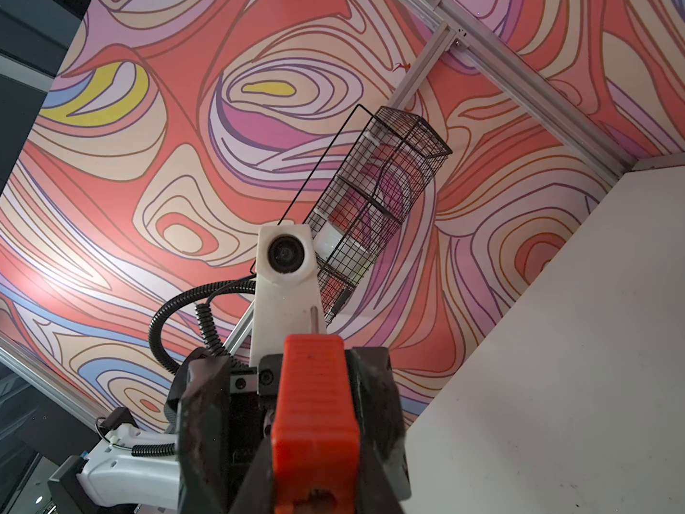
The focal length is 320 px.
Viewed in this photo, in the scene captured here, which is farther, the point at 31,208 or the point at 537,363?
the point at 31,208

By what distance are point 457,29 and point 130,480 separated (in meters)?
0.75

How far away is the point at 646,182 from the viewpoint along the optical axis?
53.5cm

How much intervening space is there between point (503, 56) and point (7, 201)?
3.265 ft

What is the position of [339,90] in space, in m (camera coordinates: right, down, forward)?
(-0.010, -0.291, 0.613)

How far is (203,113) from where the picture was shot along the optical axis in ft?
1.99

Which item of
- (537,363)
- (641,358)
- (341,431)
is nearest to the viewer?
(341,431)

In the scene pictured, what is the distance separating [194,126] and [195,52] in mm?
124

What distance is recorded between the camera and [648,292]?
1.379 ft

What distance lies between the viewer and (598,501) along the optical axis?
323 millimetres

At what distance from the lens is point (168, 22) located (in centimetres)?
58.3

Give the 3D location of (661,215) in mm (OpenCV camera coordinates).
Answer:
(420, -50, 476)

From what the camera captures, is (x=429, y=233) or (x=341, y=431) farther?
(x=429, y=233)

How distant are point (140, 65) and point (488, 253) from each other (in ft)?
2.47

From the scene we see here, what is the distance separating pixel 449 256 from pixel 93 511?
2.092 feet

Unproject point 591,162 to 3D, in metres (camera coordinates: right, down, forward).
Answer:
(0.444, -0.158, 0.633)

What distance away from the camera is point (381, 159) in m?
0.60

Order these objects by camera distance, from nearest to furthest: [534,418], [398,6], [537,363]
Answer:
[534,418], [537,363], [398,6]

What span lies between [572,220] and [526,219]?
0.274 feet

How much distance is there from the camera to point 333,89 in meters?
0.61

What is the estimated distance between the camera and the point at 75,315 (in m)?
0.65

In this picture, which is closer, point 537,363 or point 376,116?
point 537,363

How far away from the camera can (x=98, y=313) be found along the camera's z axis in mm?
652
